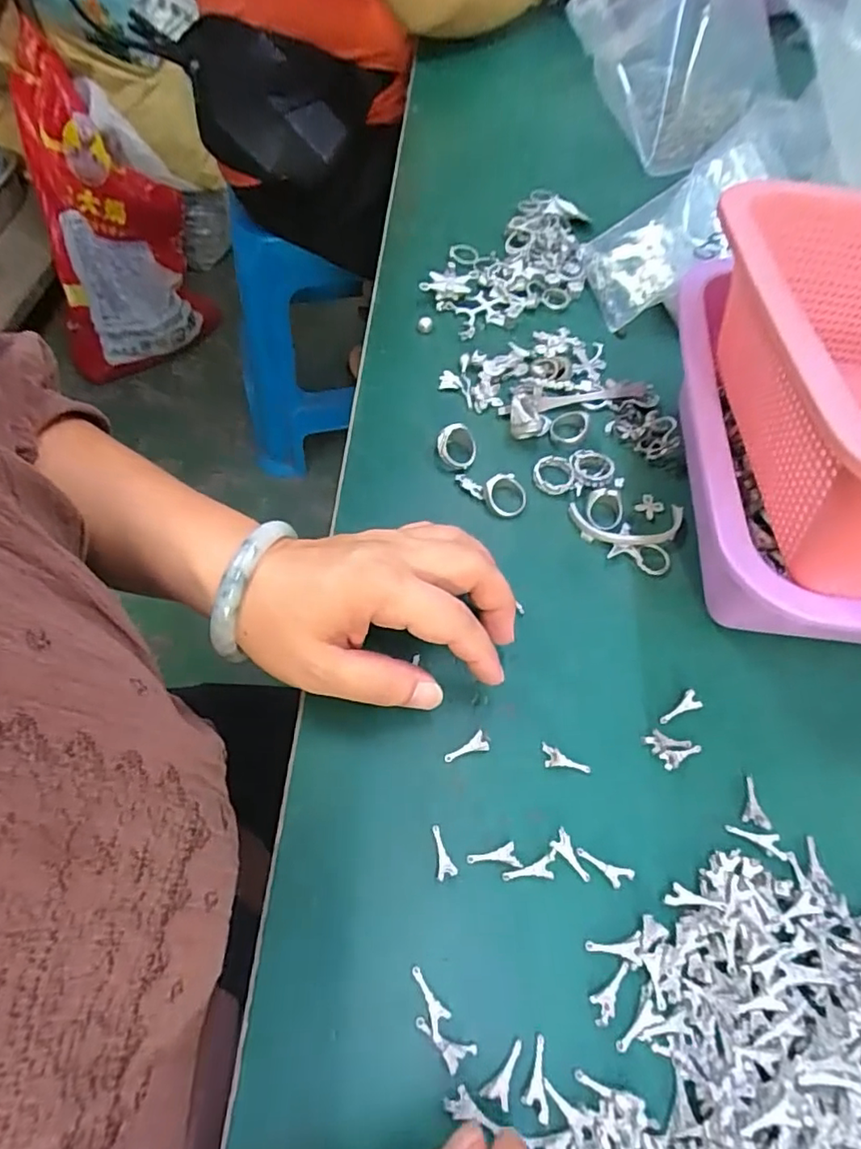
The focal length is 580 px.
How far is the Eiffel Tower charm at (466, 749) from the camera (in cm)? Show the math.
Opposite edges: (445, 763), (484, 734)
Actual span ≈ 2.2 cm
Span in pixels = √((484 − 445)² + (763 − 734)²) = 49 px
Depth = focal length × actual span ÷ span in pixels = 580 × 2.2 ÷ 49 = 26.0 cm
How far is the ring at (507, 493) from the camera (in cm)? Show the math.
Opposite edges: (505, 473), (505, 519)
Actual span ≈ 2.6 cm
Span in pixels = 519 − 473 = 46 px
Depth = focal length × actual span ÷ span in pixels = 580 × 2.6 ÷ 46 = 32.8 cm
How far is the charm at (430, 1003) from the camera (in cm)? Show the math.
Opposite edges: (414, 966), (445, 1048)
Actual span ≈ 3.3 cm
Span in pixels = √((445 − 414)² + (1048 − 966)²) = 88 px
Depth = focal length × actual span ÷ span in pixels = 580 × 3.3 ÷ 88 = 21.8 cm
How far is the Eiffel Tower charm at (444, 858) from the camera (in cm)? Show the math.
Opposite edges: (438, 826), (443, 882)
Actual span ≈ 2.4 cm
Span in pixels = √((443 − 438)² + (882 − 826)²) = 56 px
Depth = focal length × actual span ÷ span in pixels = 580 × 2.4 ÷ 56 = 24.9 cm
